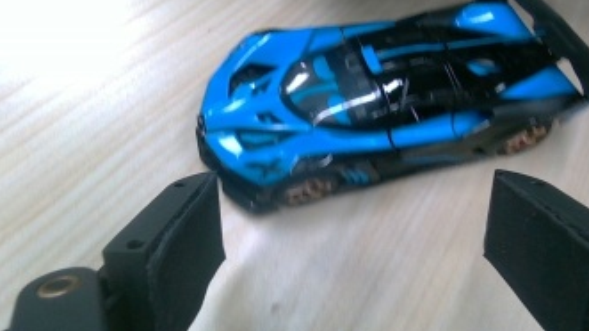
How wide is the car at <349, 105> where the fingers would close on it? 5.9 centimetres
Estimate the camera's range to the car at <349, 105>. 13.3 centimetres
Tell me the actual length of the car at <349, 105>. 15.0 centimetres
